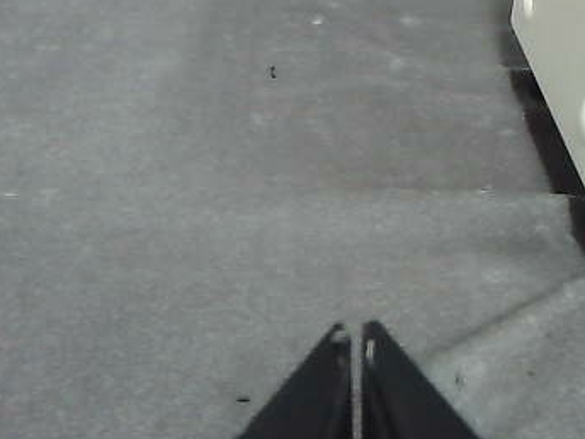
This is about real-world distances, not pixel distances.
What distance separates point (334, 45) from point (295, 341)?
25.9 cm

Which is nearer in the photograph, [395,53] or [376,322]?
[376,322]

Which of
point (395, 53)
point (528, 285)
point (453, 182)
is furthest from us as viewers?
point (395, 53)

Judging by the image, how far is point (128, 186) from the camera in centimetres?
36.7

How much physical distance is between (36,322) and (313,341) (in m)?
0.102

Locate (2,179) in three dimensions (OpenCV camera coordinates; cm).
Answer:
(-13.4, -1.9, 37.2)

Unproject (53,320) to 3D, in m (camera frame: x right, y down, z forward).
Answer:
(-0.087, 0.037, 0.298)

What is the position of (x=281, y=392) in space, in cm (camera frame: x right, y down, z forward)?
(-0.1, 2.2, 10.0)

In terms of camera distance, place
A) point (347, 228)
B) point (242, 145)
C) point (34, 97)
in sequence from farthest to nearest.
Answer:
point (34, 97), point (242, 145), point (347, 228)

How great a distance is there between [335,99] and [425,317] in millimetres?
176

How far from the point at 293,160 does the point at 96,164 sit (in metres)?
0.095

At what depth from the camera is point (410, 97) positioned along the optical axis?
43.2 cm

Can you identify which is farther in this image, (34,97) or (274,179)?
(34,97)

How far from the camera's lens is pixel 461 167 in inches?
14.74

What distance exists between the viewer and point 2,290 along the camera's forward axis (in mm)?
311

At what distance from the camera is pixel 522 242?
32.7cm

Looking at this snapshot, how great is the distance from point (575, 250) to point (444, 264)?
0.058 metres

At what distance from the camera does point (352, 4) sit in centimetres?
54.7

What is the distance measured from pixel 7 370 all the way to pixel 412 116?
0.779 ft

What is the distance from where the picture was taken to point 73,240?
33.5 cm

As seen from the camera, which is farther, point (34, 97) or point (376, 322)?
point (34, 97)

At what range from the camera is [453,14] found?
0.529 meters

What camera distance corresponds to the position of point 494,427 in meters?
0.254
